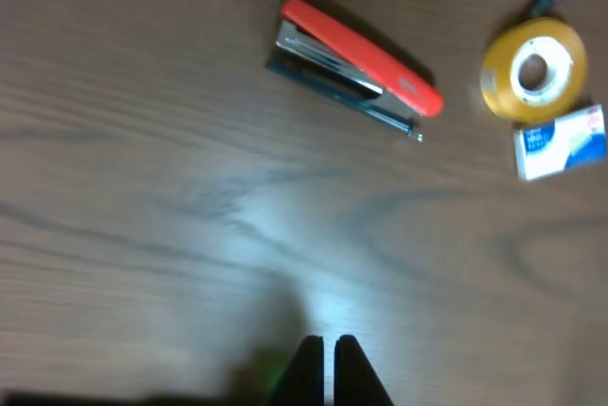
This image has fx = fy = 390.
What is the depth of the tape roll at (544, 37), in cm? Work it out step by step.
Physical size ≈ 5.9 cm
Edge pixels: (482, 70), (586, 70)
Size in pixels = 586 − 482 = 104 px
Depth = focal length × physical size ÷ size in pixels = 390 × 5.9 ÷ 104 = 22.1 cm
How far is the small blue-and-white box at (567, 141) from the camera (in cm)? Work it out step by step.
Physical size ≈ 5.4 cm
Edge pixels: (516, 156), (604, 131)
Size in pixels = √((604 − 516)² + (156 − 131)²) = 91 px
Depth = focal length × physical size ÷ size in pixels = 390 × 5.4 ÷ 91 = 23.1 cm
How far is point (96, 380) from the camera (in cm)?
28.4
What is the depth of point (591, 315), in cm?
29.6
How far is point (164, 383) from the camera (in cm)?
28.8
